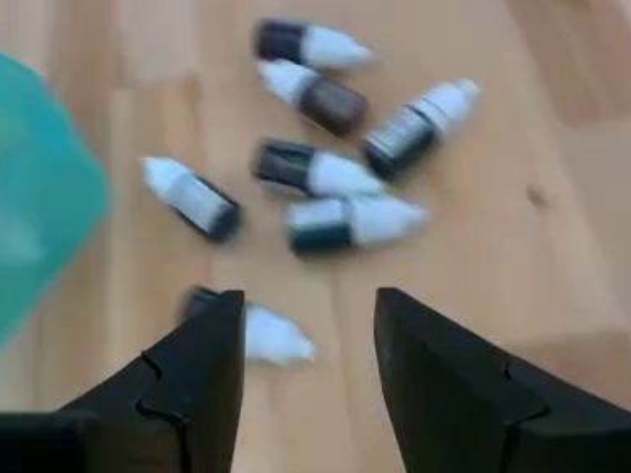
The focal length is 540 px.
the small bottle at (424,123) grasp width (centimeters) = 1.9
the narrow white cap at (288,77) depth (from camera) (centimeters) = 21.9
